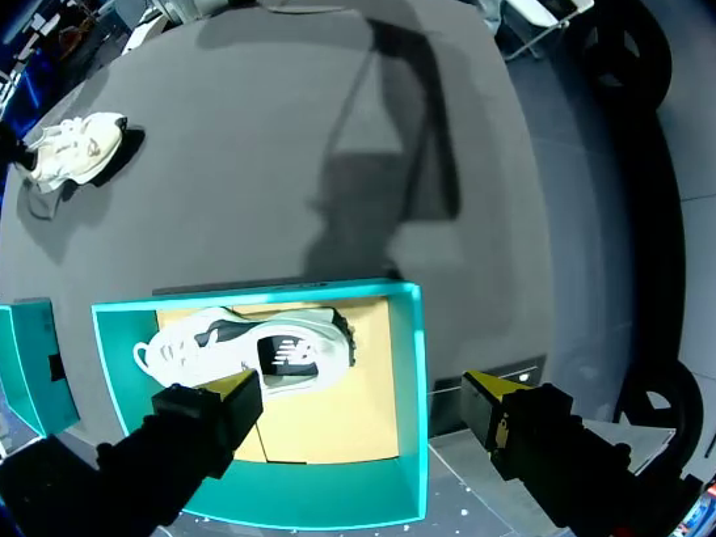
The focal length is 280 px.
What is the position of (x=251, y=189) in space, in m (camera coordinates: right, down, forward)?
(-0.152, -0.112, 0.362)

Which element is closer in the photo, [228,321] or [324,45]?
[228,321]

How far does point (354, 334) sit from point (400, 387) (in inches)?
3.67

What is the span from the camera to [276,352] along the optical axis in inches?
12.16

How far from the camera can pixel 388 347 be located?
1.205 ft

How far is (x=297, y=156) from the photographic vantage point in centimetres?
36.6

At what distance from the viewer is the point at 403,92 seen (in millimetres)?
374

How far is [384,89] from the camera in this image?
0.373 metres

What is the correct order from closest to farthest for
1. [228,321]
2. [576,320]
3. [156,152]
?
[228,321], [156,152], [576,320]

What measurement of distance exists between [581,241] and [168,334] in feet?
6.038

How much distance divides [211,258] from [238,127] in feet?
0.668

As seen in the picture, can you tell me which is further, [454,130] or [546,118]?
[546,118]

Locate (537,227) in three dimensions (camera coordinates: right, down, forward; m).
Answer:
(0.293, -0.070, 0.385)

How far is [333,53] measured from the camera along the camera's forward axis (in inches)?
14.51

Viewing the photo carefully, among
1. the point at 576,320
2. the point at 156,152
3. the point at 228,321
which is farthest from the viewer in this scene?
the point at 576,320

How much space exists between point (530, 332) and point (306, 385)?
35.6 cm

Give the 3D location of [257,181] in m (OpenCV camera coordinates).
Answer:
(-0.143, -0.123, 0.363)

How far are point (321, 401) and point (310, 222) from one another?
250 mm

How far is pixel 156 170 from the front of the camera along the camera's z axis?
0.354 meters

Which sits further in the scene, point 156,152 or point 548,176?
point 548,176

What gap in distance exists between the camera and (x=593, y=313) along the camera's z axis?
1.237m

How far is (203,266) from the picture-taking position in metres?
0.358

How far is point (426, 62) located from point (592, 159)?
1.714m
